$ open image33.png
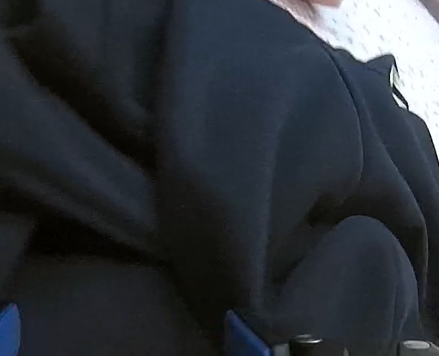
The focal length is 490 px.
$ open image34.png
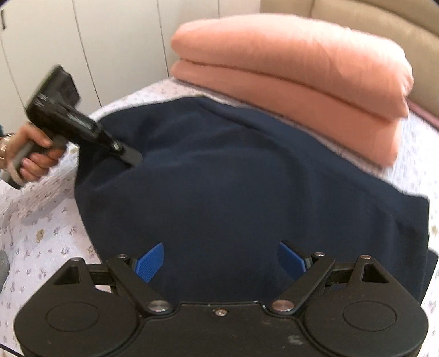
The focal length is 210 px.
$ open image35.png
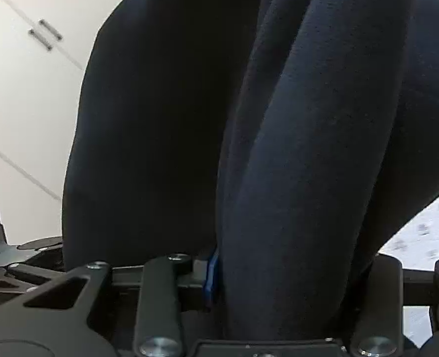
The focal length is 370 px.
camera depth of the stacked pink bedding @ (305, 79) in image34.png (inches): 13
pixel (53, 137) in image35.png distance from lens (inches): 50
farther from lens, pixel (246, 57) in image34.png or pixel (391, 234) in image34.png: pixel (246, 57) in image34.png
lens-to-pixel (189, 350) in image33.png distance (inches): 8
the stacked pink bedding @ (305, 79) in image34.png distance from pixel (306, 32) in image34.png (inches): 4
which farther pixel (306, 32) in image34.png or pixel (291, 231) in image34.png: pixel (306, 32) in image34.png
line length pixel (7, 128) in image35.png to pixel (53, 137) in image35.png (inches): 7
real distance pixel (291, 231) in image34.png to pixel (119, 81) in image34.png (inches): 47
